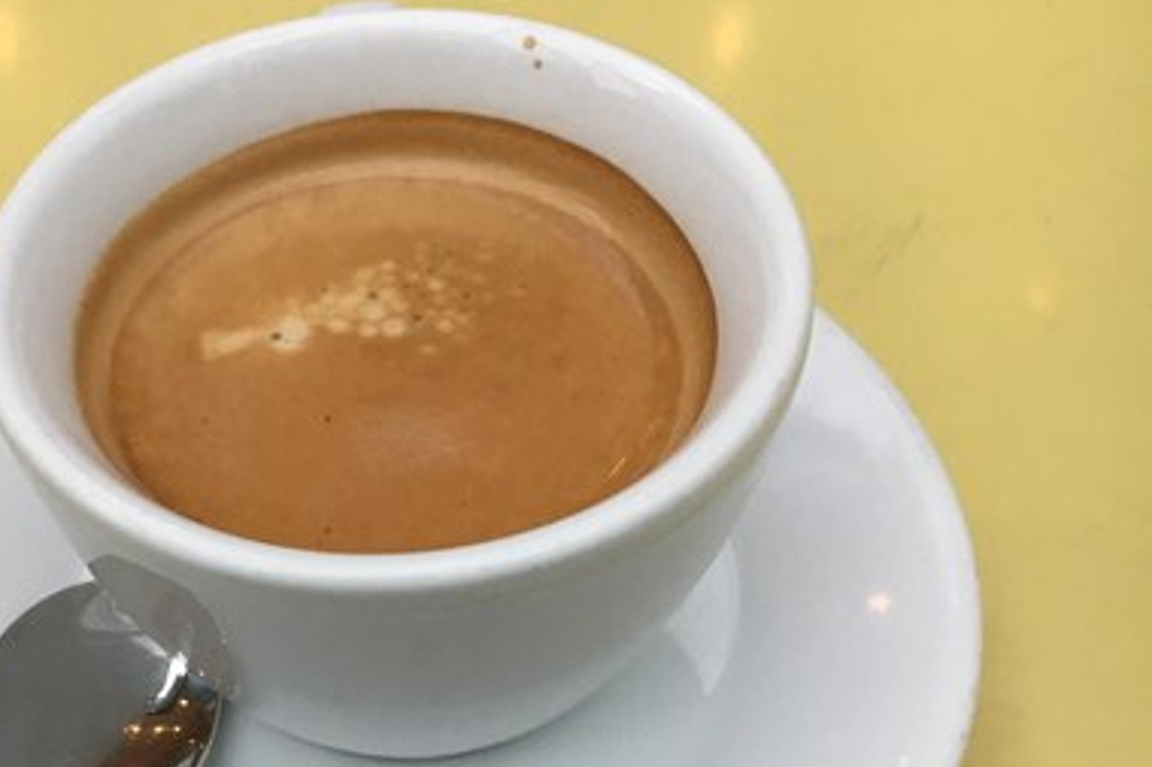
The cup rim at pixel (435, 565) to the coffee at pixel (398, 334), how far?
~0.062 m
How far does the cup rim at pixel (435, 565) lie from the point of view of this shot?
~0.245 m
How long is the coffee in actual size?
~0.077 m
